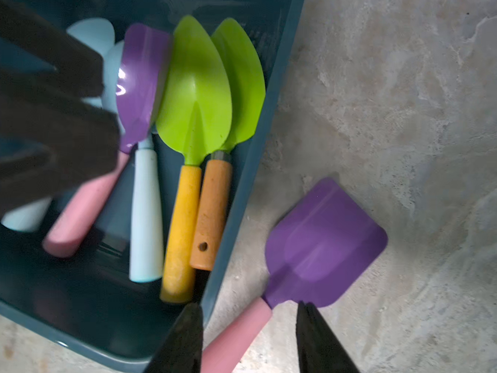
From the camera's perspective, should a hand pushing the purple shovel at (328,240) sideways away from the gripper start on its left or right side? left
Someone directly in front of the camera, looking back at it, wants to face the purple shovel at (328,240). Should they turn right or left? left
